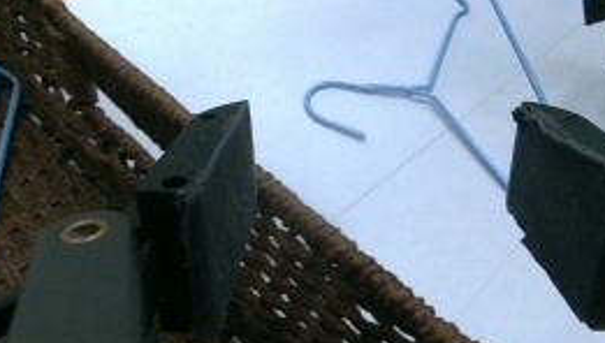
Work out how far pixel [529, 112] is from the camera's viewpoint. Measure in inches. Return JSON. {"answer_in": 4.2}
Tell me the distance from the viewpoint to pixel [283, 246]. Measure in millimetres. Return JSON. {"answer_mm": 179}
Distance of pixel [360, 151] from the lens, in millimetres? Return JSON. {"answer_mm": 345}
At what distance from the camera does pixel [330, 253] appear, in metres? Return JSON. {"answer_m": 0.157}
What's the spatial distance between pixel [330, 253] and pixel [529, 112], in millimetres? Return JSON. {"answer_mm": 76}
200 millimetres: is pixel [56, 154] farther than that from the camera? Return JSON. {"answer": true}
